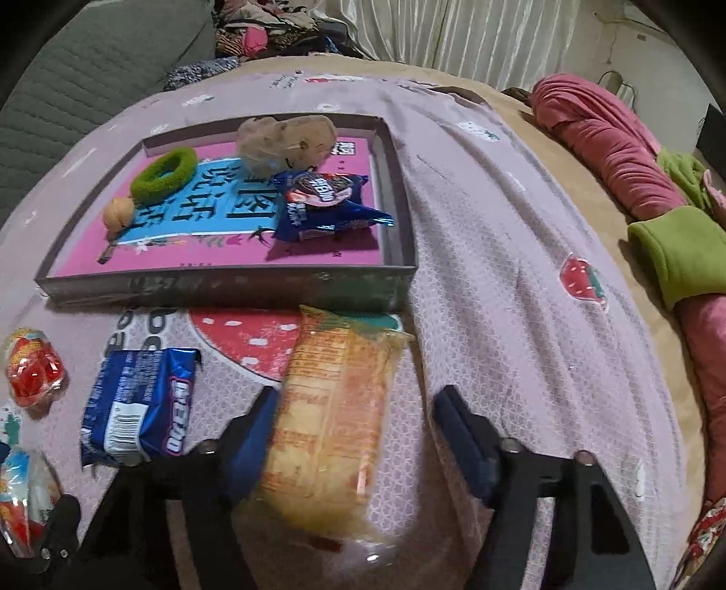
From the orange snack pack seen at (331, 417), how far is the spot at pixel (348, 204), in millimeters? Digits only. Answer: 116
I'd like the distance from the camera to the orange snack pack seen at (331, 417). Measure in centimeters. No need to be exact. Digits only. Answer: 9
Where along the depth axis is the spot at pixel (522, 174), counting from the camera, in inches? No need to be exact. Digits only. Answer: 11
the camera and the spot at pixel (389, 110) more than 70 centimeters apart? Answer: no
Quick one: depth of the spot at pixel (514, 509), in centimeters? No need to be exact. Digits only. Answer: 5
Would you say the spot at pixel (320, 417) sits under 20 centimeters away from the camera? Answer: yes
